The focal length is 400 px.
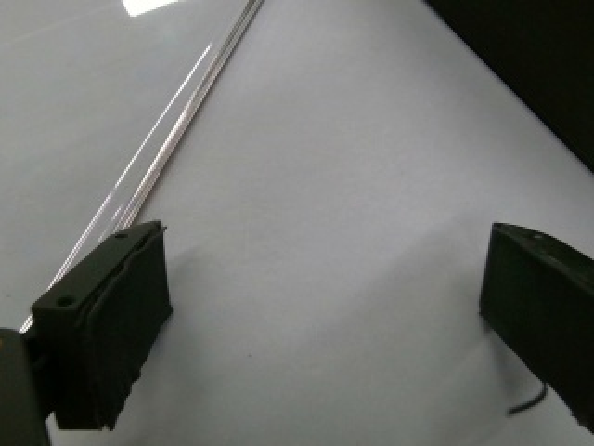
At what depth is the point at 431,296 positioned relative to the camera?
0.105 metres

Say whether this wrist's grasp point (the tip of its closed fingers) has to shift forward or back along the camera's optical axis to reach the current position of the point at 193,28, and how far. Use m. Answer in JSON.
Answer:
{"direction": "forward", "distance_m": 0.023}

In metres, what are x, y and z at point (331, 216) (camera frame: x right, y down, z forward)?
(0.009, -0.002, 0.112)

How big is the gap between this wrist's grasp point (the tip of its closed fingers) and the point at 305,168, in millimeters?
24

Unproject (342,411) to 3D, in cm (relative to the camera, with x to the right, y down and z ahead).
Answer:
(1.1, 4.4, 9.5)

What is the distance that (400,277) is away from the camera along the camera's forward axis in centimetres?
10.6

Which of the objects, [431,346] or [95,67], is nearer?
[431,346]

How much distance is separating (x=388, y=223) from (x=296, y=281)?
0.099 feet

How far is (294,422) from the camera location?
0.094m

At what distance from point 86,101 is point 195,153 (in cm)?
4.1

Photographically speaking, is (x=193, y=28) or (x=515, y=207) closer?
(x=515, y=207)

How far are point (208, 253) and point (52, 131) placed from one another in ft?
0.209

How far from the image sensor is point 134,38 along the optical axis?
0.135 meters

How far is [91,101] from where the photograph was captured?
12.5cm

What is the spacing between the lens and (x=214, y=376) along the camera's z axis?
9.7 cm

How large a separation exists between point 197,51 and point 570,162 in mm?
121

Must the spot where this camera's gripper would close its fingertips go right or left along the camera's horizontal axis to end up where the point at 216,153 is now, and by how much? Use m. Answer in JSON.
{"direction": "left", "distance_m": 0.031}

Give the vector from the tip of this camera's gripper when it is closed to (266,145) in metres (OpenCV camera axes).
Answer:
(-0.017, -0.030, 0.006)

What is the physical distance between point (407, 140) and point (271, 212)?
4.7cm

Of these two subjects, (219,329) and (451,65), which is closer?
(219,329)

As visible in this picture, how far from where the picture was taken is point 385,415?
0.095m

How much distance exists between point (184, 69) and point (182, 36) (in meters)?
0.015

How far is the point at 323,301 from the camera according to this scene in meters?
0.104

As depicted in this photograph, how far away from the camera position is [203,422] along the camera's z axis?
0.305 feet

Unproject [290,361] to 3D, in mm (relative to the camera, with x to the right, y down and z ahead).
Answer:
(-2, 34, 99)
